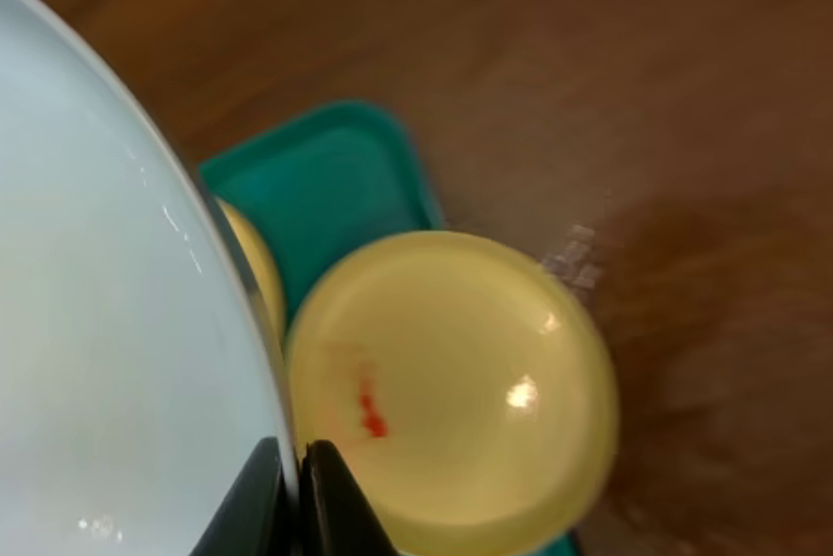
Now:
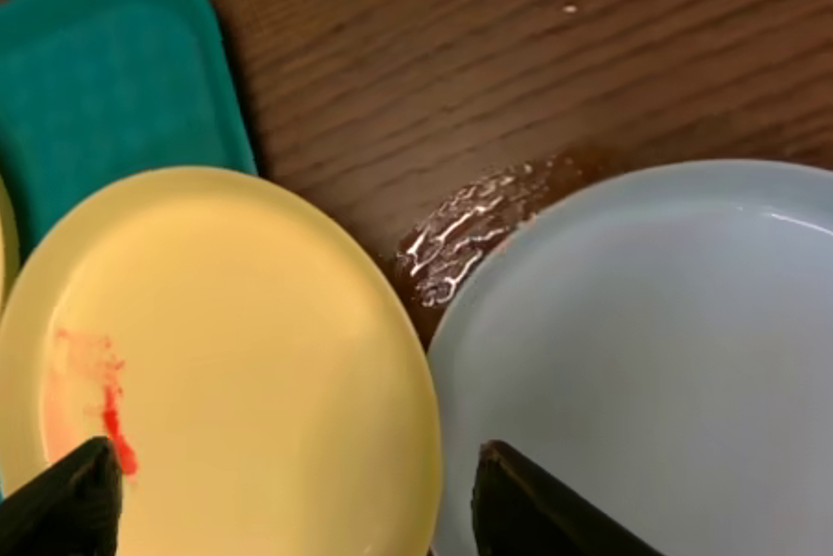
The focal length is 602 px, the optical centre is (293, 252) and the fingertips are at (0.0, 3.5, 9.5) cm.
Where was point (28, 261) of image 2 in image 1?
[307, 295]
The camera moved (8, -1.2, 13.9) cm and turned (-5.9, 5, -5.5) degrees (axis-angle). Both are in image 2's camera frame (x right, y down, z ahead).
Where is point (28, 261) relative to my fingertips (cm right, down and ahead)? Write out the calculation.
Match in image 1: (307, 295)
Lens distortion: small
With the camera's turn undone = (307, 295) rotated by (5.9, -5, 5.5) degrees = (253, 232)
Parallax in x = 253 − 28 = 225 px
Pixels from centre = 253 − 293 = -40 px
Depth = (focal length × move right − pixels from centre × move ahead) ÷ parallax = (602 × 8 − (-40) × 13.9) ÷ 225 = (4816 − (-556)) ÷ 225 = 5372 ÷ 225 = 23.9 cm
Right of the camera = (x − centre x) × depth ÷ focal length = (28 − 293) × 23.9 ÷ 602 = -10.5 cm
Down from the camera = (y − centre y) × depth ÷ focal length = (261 − 252) × 23.9 ÷ 602 = 0.4 cm
From the fingertips = (right, down, depth) − fingertips = (-10.5, 0.4, 23.9) − (0.0, 3.5, 9.5) = (-10.5, -3.1, 14.4) cm
Between the fingers? no
